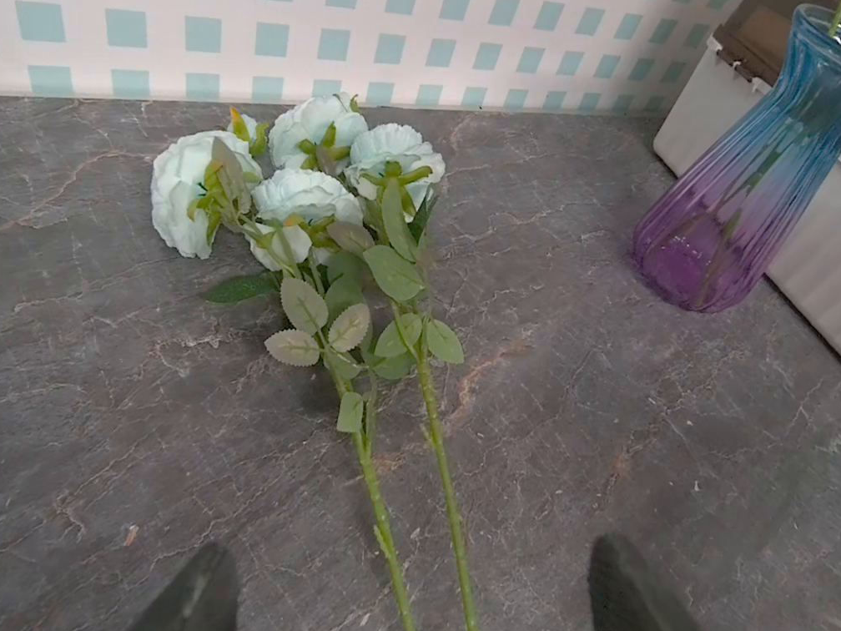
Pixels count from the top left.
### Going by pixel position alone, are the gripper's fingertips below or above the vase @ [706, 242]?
below

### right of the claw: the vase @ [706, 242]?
yep

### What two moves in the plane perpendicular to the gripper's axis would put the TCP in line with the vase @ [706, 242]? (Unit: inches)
right by 9.5 / down by 4.3

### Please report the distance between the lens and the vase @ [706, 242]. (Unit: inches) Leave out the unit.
18.0

